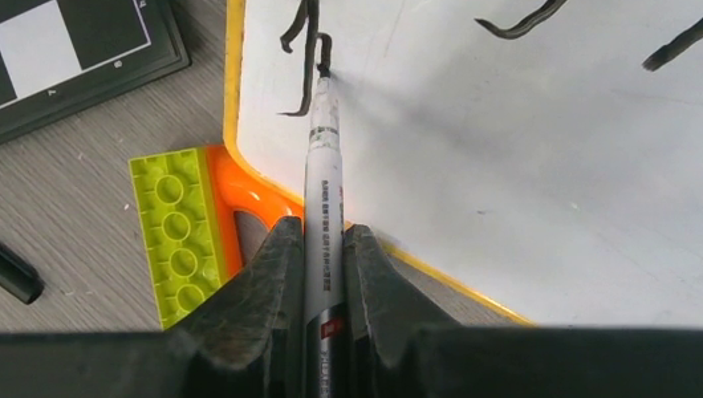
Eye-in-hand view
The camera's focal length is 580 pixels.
**Question:** Which is further into the scene, pixel (425, 124) or pixel (578, 101)?
**Answer:** Pixel (425, 124).

**Question:** the depth at pixel (521, 191), in millimetres? A rough figure will do.
**Answer:** 176 mm.

**Question:** Need to know the nearer one: pixel (161, 305) or pixel (606, 262).
**Answer:** Pixel (606, 262).

**Question:** What's the as-the-crow-flies distance from pixel (198, 118) to pixel (606, 262), in millimetres? A rough figure will do.
**Answer:** 186 mm.

